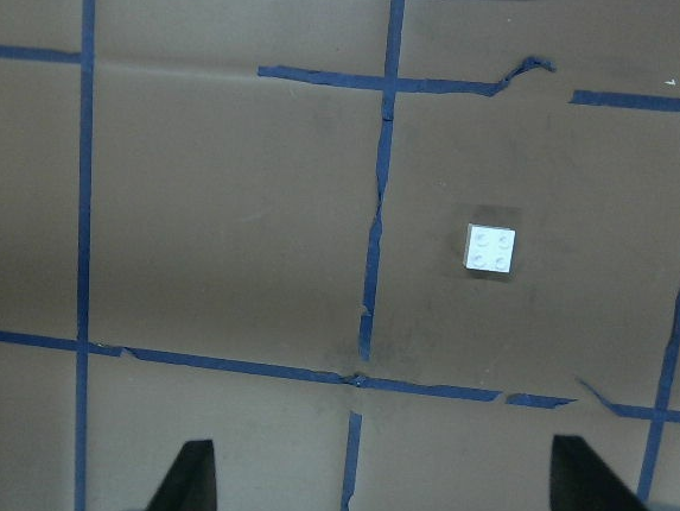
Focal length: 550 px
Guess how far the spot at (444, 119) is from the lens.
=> 41.8 cm
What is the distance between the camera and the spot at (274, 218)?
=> 44.2 cm
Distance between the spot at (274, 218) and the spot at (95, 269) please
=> 16.0 cm
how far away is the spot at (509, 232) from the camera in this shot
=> 40.9 cm
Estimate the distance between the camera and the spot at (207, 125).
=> 43.5 cm
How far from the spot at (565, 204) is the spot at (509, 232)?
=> 5.1 cm
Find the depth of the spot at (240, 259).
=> 45.0 cm
